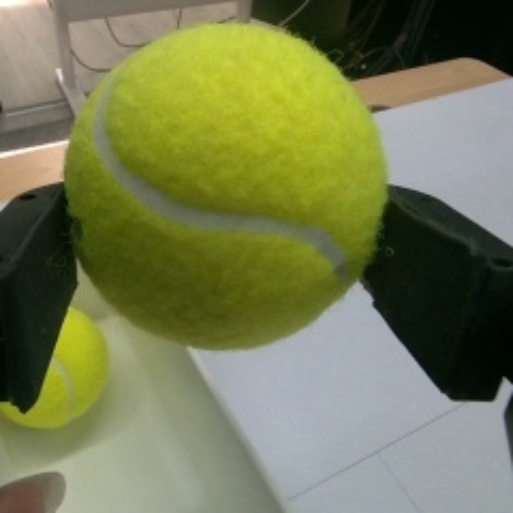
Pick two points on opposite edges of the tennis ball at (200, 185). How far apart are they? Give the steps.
Actual span ≈ 5.4 cm
Endpoints: (65, 185), (385, 185)
Span in the image = 385 - 65 = 320 px
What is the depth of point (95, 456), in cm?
25.4
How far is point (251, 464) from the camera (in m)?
0.174
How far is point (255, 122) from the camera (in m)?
0.065
